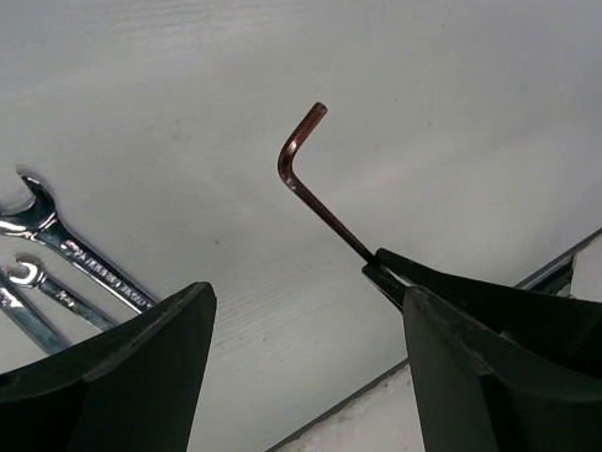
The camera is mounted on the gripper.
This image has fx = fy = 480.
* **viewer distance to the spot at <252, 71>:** 26.5 centimetres
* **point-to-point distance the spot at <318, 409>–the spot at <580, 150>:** 38.8 centimetres
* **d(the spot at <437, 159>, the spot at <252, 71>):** 17.7 centimetres
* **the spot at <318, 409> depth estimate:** 39.9 centimetres
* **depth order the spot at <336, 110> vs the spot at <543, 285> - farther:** The spot at <543, 285>
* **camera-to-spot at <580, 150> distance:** 50.7 centimetres
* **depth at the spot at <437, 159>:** 37.7 centimetres
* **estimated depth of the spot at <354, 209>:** 34.4 centimetres
